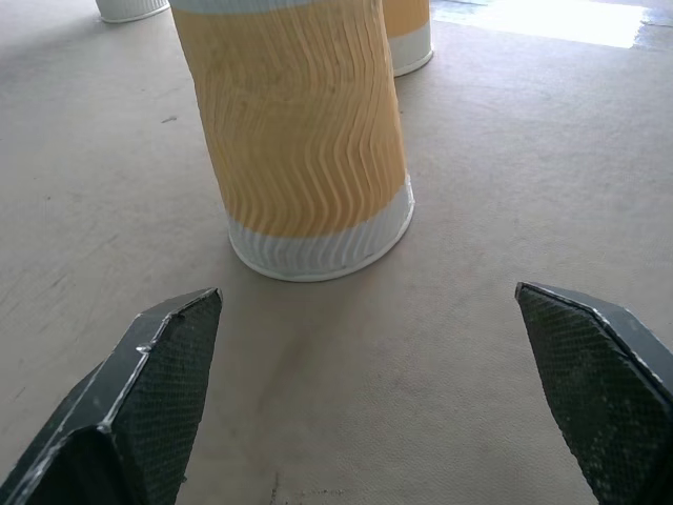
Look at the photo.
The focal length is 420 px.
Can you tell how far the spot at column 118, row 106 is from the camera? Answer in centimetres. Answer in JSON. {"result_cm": 25.5}
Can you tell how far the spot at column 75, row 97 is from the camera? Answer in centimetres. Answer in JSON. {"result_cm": 27.6}
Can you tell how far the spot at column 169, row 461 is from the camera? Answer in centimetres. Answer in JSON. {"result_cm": 6.9}
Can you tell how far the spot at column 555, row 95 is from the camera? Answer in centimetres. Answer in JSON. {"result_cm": 20.0}
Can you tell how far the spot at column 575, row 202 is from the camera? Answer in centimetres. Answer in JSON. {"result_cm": 15.0}
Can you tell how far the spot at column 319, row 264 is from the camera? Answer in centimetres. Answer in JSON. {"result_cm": 14.0}
